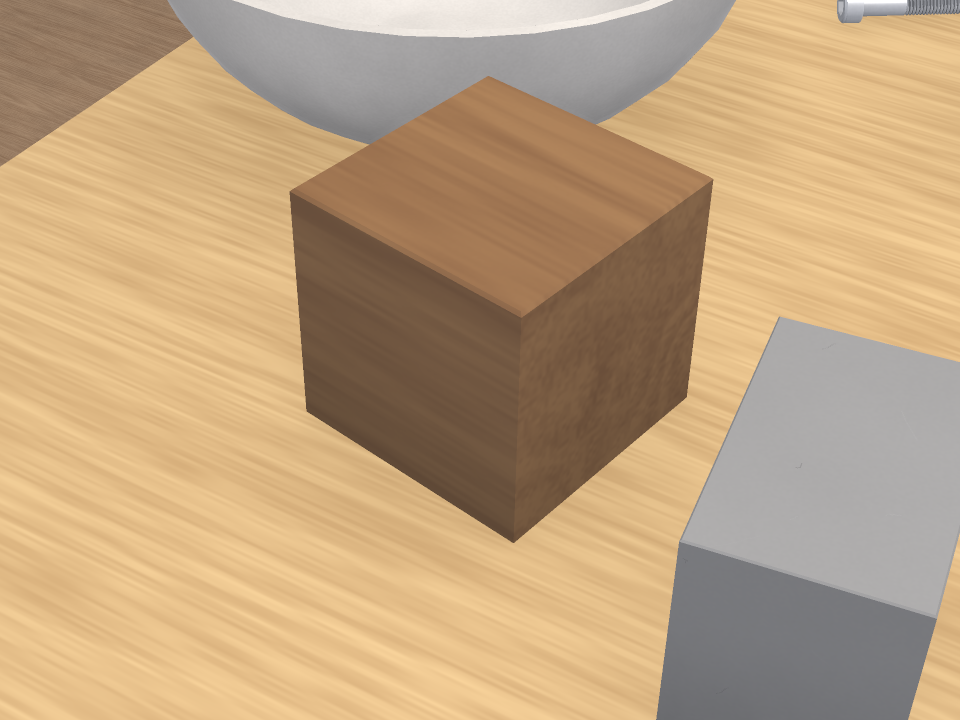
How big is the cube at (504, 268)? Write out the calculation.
Actual size ≈ 7.6 cm
Edges: (382, 459), (596, 125)
Apparent size = √((596 - 382)² + (459 - 125)²) = 397 px
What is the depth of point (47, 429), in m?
0.326
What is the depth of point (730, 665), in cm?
24.5
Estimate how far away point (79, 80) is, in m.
2.026
